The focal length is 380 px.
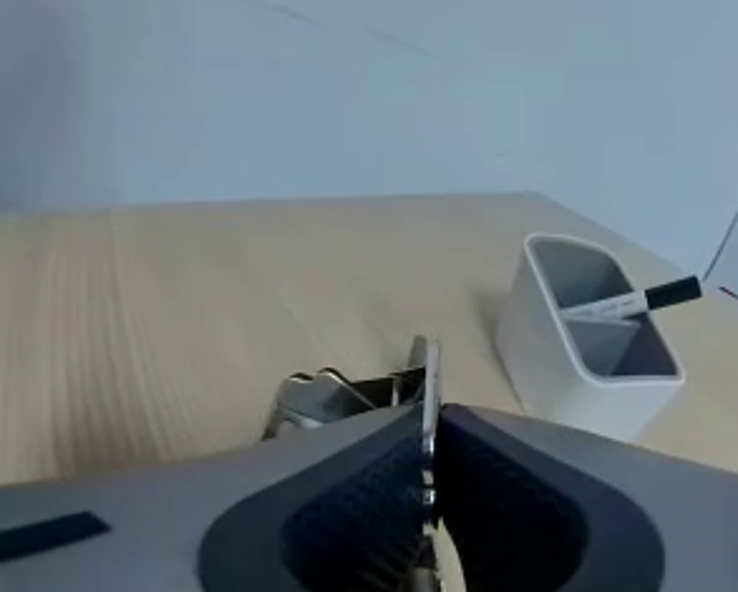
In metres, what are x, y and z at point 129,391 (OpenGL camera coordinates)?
(-0.131, -0.055, -0.200)

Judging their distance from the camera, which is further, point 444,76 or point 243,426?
point 444,76

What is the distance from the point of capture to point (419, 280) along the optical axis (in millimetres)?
360

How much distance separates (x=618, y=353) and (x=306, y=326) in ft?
0.761

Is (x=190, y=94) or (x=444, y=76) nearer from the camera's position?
(x=190, y=94)

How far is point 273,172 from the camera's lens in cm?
61.0

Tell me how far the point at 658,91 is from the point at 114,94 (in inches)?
50.55

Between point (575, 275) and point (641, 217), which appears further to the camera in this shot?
point (641, 217)

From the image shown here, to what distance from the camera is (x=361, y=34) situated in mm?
512

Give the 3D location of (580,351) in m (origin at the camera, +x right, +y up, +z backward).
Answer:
(0.151, -0.046, -0.253)

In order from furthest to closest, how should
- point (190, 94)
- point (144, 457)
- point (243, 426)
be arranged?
point (190, 94) → point (243, 426) → point (144, 457)

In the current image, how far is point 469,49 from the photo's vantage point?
0.575 m

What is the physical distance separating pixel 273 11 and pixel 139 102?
23.6 cm

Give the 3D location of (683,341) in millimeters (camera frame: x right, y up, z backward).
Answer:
(346, -67, -344)

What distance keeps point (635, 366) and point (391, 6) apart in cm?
60.1

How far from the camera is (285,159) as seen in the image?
0.603 meters

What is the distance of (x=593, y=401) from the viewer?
0.630 feet

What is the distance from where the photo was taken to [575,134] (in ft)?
2.549

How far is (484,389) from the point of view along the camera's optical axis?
25.6 centimetres

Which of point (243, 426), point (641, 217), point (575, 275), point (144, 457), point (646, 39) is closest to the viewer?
point (144, 457)

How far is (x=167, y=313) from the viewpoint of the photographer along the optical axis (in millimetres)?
255

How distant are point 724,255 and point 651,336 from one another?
2.311 meters

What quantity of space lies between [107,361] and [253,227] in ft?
0.669
